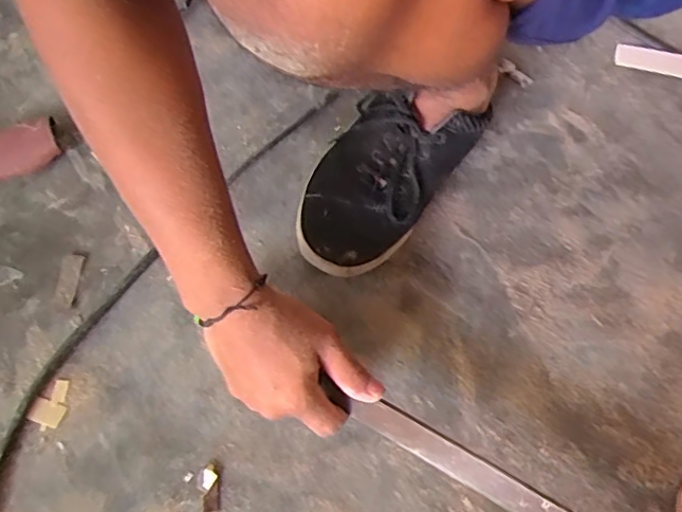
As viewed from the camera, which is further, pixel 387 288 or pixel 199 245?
pixel 387 288

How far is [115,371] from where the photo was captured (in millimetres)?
485

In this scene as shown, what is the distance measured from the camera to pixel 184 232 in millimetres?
370

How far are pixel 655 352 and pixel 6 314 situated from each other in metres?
0.547

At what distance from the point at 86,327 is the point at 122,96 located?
24.1cm

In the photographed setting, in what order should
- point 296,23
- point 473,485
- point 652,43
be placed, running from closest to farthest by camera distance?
1. point 296,23
2. point 473,485
3. point 652,43

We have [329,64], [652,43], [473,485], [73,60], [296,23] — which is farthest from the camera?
[652,43]

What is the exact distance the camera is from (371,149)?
0.528 metres

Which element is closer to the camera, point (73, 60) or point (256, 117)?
point (73, 60)

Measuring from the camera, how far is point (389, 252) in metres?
0.523

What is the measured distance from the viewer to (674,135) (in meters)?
0.611

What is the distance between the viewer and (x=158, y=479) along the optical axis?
446 millimetres

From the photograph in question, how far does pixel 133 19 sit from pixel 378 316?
0.956 ft

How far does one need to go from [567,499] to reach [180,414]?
303 mm

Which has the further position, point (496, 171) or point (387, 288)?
point (496, 171)

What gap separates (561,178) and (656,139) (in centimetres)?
11.8

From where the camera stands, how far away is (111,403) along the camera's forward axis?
0.472 m

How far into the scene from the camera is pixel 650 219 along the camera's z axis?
0.558 m

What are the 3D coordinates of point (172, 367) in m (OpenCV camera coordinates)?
(-0.138, 0.092, 0.488)

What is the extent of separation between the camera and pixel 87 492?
1.440 ft

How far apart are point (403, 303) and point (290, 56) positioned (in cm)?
31.1

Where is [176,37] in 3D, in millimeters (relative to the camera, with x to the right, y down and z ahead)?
(-99, -132, 357)

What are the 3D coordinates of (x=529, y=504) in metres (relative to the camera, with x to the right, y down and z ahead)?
(0.126, 0.166, 0.397)
